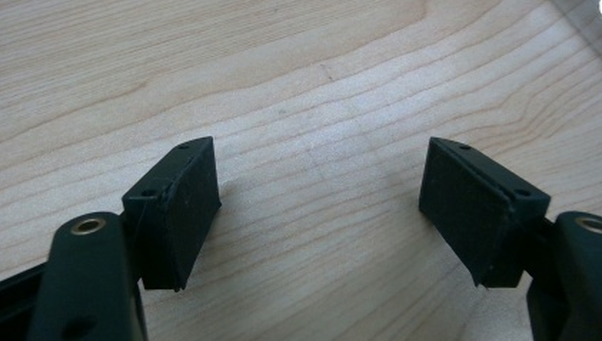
How far back from the lens is the point at column 253, row 159?
[a] 11.2 centimeters
[b] 22.7 centimeters
Answer: a
The point at column 458, row 174 or the point at column 515, row 168: which one is nearer the camera?
[a] the point at column 458, row 174
[b] the point at column 515, row 168
Answer: a
Answer this for the image: the point at column 175, row 307 closer to the camera than the point at column 143, row 17?
[a] No
[b] Yes
Answer: b
What's the depth of the point at column 531, row 192 in this frame?
[a] 3.7 centimeters
[b] 6.2 centimeters
Answer: b
The point at column 126, row 218: more than 3 centimeters from the lens or not?
[a] Yes
[b] No
Answer: a
